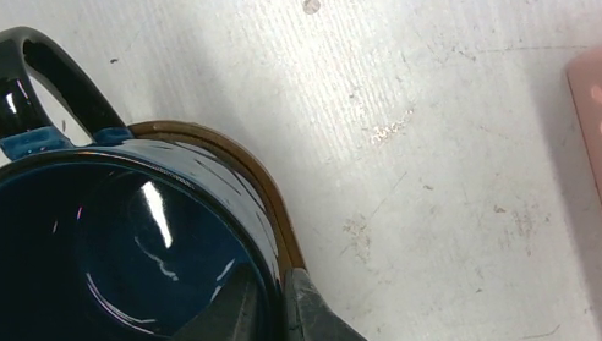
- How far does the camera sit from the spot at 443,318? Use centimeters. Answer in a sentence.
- The camera sees the spot at 443,318 at a depth of 24.5 centimetres.
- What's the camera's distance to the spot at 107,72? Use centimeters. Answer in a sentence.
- The distance between the lens and the spot at 107,72 is 22.6 centimetres.
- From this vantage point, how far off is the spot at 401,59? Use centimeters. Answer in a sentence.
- By my estimate, the spot at 401,59 is 23.0 centimetres from the camera.
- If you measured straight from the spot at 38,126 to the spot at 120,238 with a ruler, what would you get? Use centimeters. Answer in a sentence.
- A string stretched from the spot at 38,126 to the spot at 120,238 would measure 6.3 centimetres.
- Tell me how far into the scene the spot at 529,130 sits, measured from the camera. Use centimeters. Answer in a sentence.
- The range from the camera to the spot at 529,130 is 23.6 centimetres.
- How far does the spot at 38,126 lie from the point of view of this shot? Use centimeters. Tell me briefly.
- The depth of the spot at 38,126 is 12.5 centimetres.
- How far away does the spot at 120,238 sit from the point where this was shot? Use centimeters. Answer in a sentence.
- The camera sees the spot at 120,238 at a depth of 17.8 centimetres.
